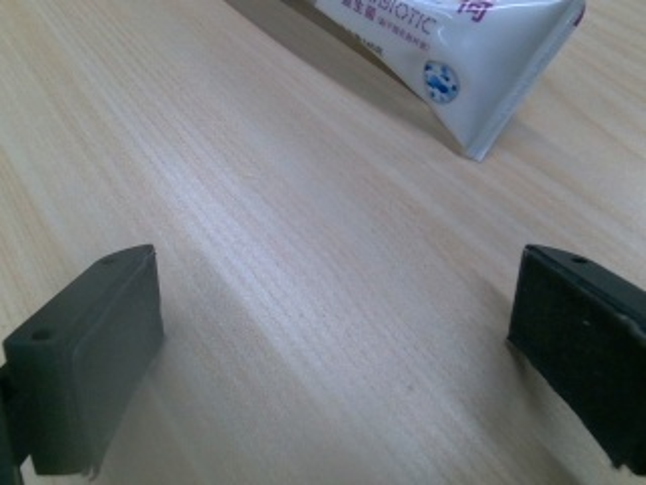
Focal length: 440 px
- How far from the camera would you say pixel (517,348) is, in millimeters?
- Roughly 105mm from the viewpoint.
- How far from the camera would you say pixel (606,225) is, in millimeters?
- Roughly 123mm from the viewpoint.
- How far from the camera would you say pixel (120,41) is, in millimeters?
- Roughly 148mm from the viewpoint.
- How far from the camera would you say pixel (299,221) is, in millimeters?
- Roughly 117mm from the viewpoint.
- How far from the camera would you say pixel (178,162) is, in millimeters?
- Roughly 124mm from the viewpoint.
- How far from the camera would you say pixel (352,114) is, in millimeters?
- Roughly 137mm from the viewpoint.
